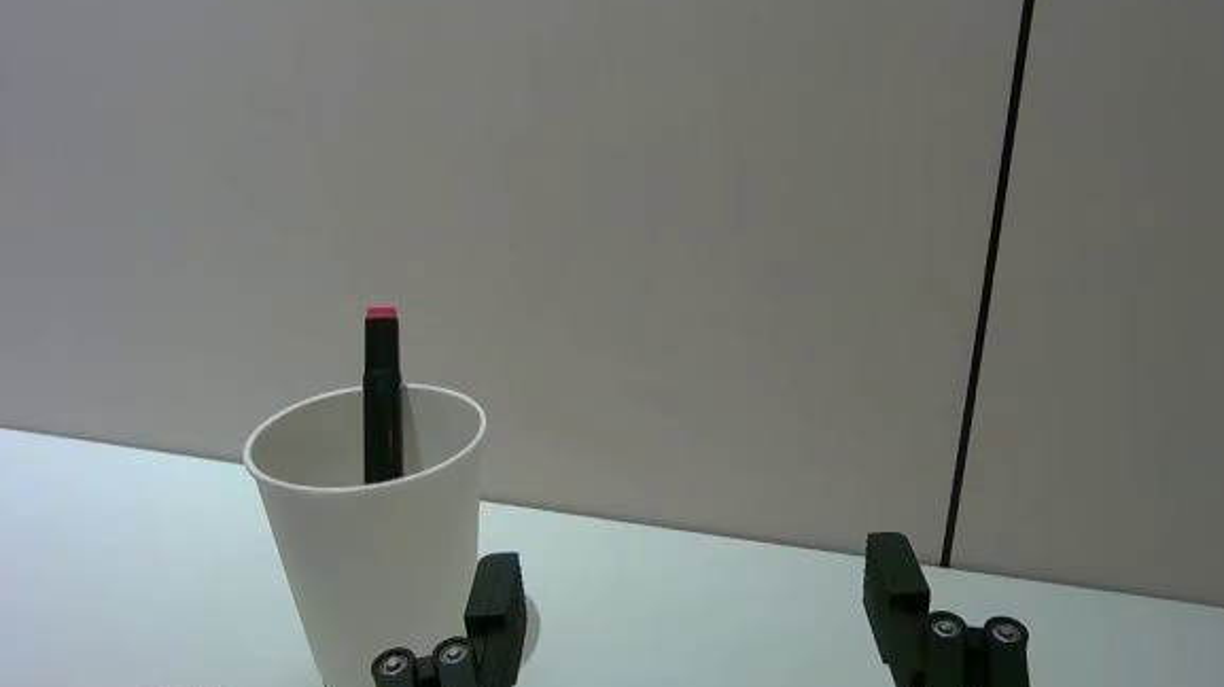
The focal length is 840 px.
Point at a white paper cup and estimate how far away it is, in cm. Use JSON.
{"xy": [378, 556], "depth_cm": 29.7}
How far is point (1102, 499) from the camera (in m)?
0.407
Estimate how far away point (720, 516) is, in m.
0.462
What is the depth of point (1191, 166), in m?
0.346
